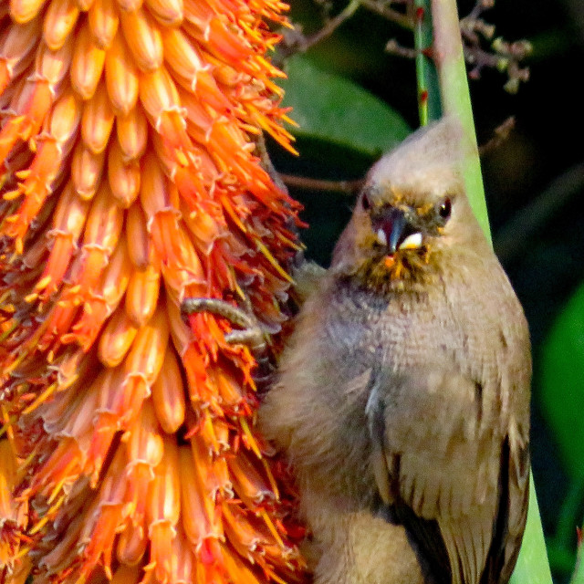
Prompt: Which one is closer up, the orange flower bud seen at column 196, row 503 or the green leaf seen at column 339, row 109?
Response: Closer: the orange flower bud

